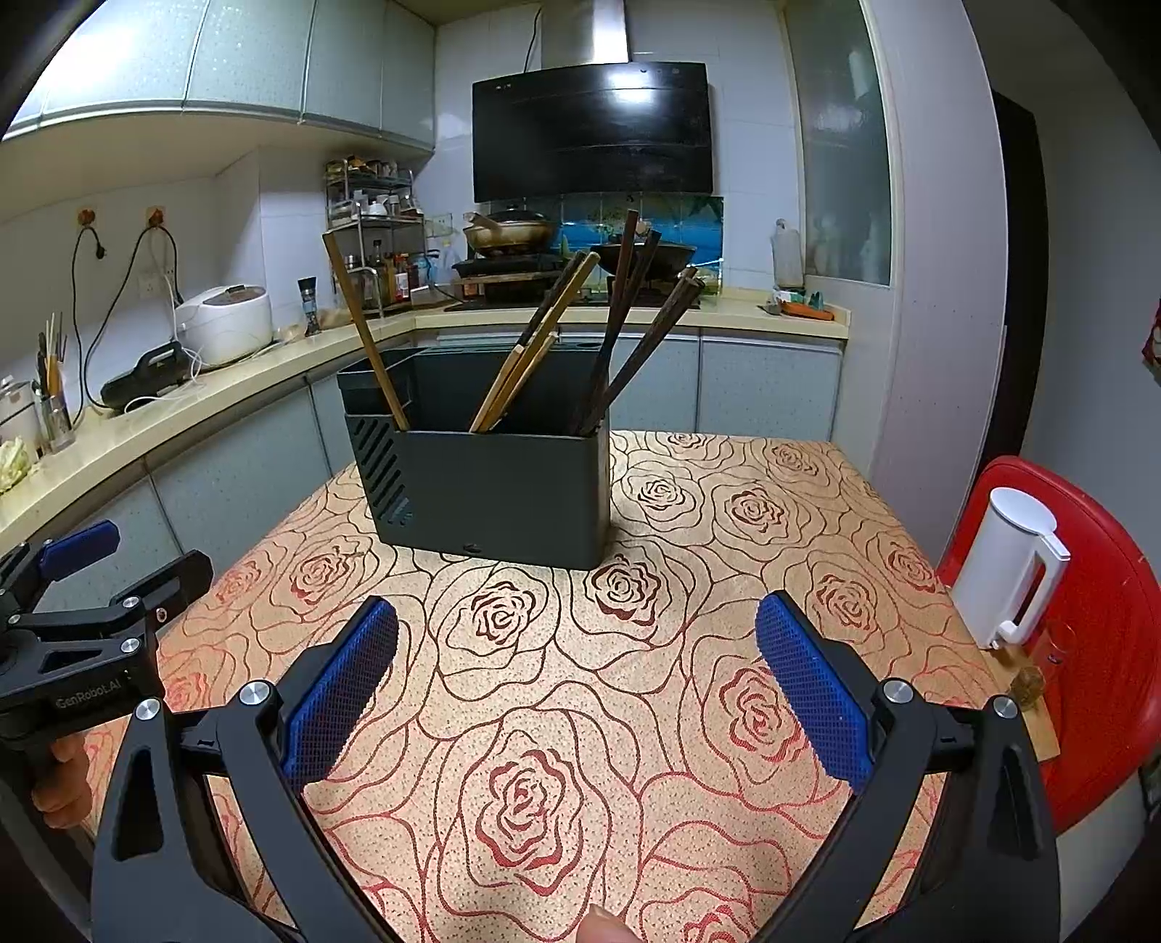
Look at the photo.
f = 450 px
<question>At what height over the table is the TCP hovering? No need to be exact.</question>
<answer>133 millimetres</answer>
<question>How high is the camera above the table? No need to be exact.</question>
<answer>225 millimetres</answer>
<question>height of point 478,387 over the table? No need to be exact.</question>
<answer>134 millimetres</answer>
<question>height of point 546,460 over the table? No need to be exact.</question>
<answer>95 millimetres</answer>
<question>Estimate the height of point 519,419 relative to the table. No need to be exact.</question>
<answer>108 millimetres</answer>
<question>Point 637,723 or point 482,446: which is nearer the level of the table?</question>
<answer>Point 637,723</answer>
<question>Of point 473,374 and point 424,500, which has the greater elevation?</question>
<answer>Point 473,374</answer>
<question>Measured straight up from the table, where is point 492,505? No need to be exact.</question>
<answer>54 millimetres</answer>
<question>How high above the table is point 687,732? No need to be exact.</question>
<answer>0 millimetres</answer>
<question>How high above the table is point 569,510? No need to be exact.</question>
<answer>56 millimetres</answer>
